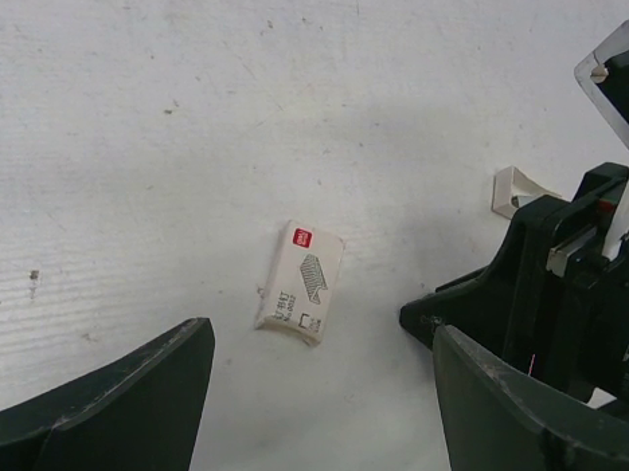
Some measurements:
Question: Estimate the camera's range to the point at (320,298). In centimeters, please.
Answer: 24.9 centimeters

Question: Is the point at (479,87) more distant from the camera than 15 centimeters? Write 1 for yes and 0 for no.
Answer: 1

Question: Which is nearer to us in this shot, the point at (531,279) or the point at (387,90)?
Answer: the point at (531,279)

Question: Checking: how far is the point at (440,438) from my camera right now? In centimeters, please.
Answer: 27.8 centimeters

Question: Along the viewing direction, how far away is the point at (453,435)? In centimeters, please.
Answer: 11.8 centimeters

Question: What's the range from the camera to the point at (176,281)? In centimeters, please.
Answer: 23.8 centimeters

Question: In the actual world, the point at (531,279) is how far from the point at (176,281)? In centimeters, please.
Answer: 14.9 centimeters

